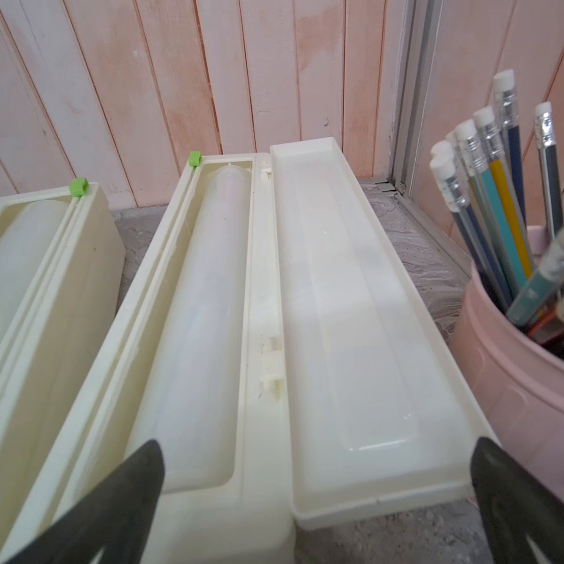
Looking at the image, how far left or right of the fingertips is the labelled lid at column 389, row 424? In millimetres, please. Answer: Right: 27 mm.
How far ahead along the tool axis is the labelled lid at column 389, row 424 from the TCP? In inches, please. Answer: Approximately 1.0 in.
